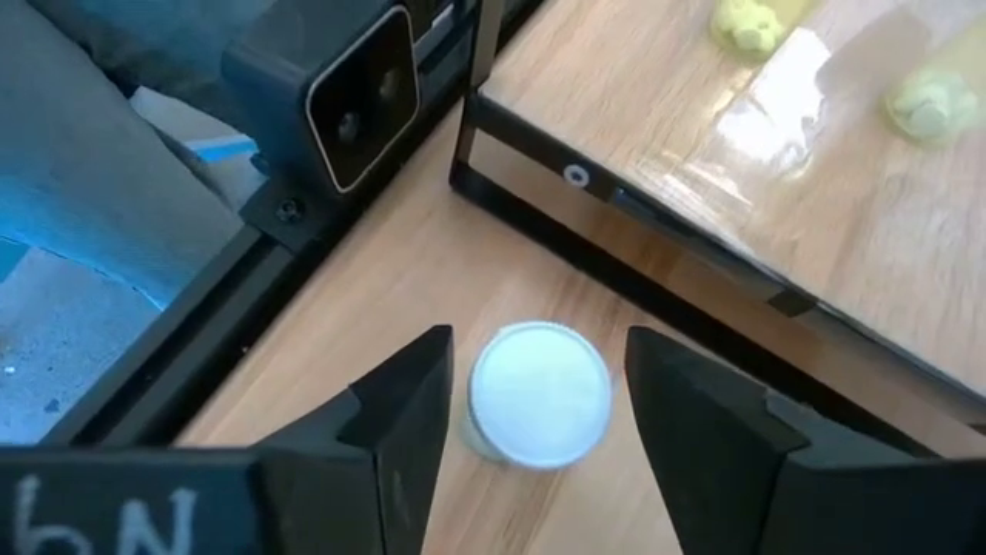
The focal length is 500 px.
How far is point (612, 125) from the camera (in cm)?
13.4
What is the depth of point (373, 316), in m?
0.155
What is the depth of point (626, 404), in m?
0.153
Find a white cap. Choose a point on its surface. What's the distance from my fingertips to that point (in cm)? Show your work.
Where the fingertips would meet: at (540, 361), depth ≈ 10.9 cm
White cap: at (539, 383), depth ≈ 8.9 cm
Forward = object depth - fingertip depth = 8.9 - 10.9 = -2.0 cm
Right of the fingertips ≈ -0.2 cm
Down from the fingertips ≈ 0.1 cm
Straight-line distance = sqrt(forward^2 + right^2 + down^2) = sqrt((-2.0)^2 + (-0.2)^2 + 0.1^2) = 2.0 cm
